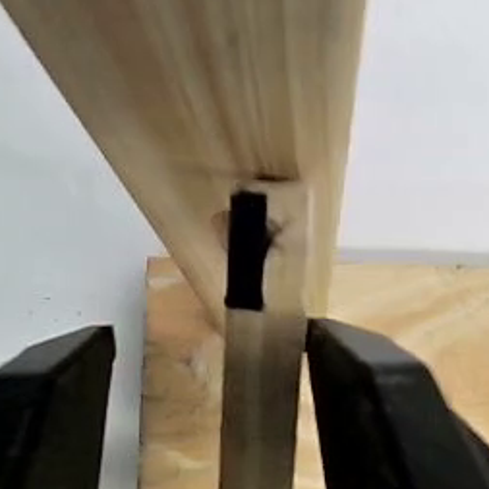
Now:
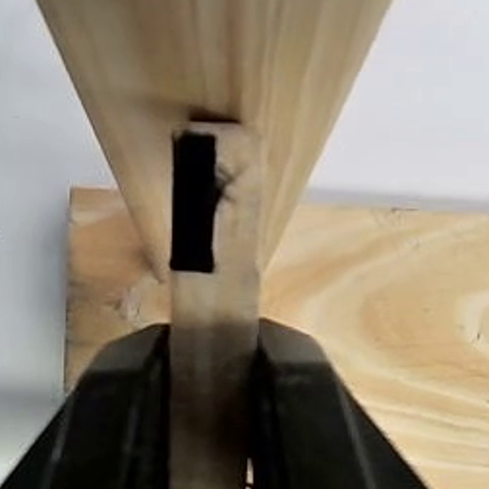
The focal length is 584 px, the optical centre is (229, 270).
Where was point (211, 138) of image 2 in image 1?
moved
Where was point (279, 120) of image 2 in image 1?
moved
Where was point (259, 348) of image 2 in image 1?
on the gripper
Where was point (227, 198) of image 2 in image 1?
moved
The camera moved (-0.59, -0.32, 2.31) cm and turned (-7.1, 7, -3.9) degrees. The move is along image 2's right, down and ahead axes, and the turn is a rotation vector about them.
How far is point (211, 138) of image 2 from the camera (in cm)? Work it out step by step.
Match in image 1: it moved, so can't triangulate
Estimated depth: about 7.5 cm
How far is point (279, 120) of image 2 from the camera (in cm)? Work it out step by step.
Match in image 1: it moved, so can't triangulate
Estimated depth: about 7.7 cm
